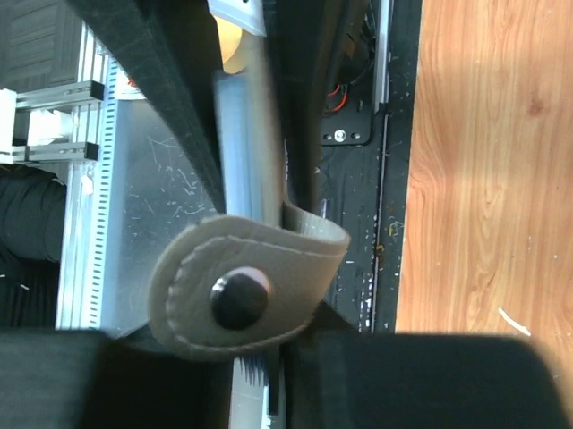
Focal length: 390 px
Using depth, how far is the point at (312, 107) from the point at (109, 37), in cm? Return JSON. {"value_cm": 5}
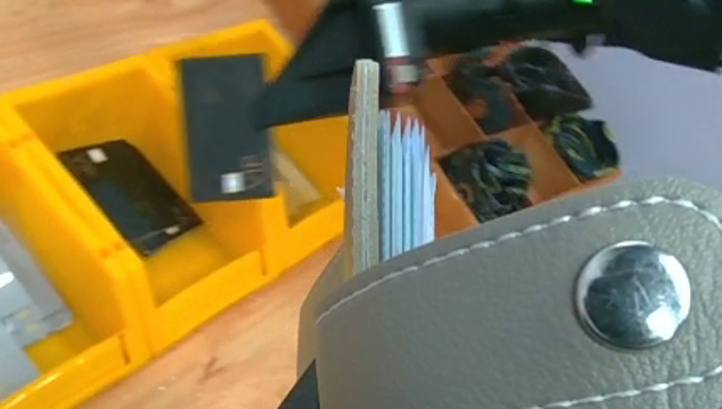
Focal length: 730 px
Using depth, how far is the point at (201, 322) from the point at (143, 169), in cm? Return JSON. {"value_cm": 14}
